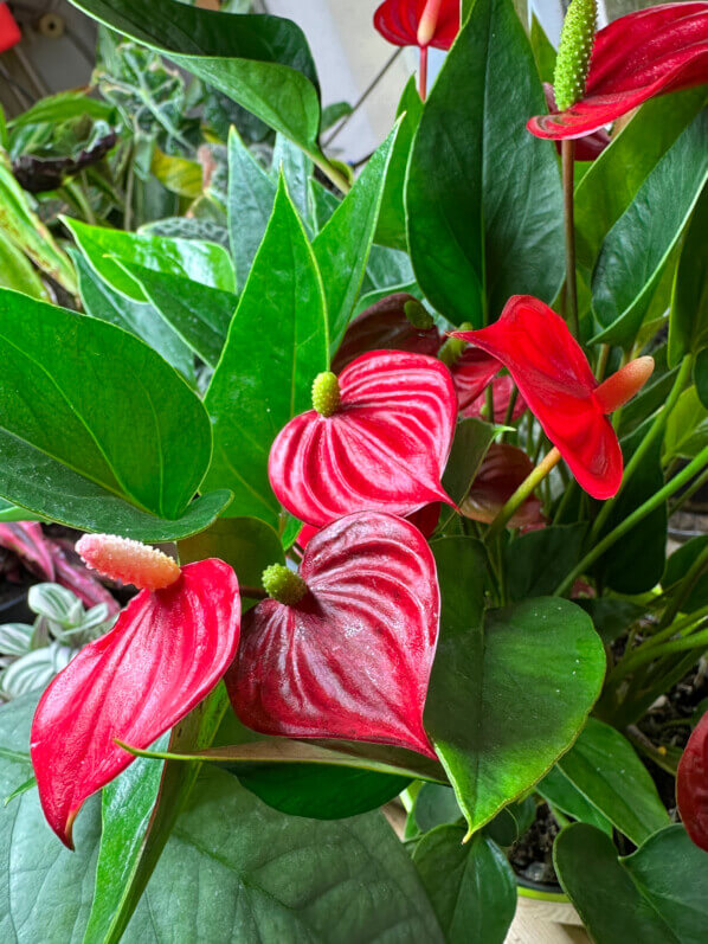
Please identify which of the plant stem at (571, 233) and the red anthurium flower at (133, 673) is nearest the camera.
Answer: red anthurium flower
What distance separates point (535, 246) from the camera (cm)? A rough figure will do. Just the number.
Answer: 45
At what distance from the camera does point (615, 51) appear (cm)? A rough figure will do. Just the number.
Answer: 42
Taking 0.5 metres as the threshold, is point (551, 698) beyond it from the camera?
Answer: no
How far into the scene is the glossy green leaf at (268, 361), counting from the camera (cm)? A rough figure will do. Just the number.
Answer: 42
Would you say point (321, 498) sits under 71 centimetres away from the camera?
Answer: yes
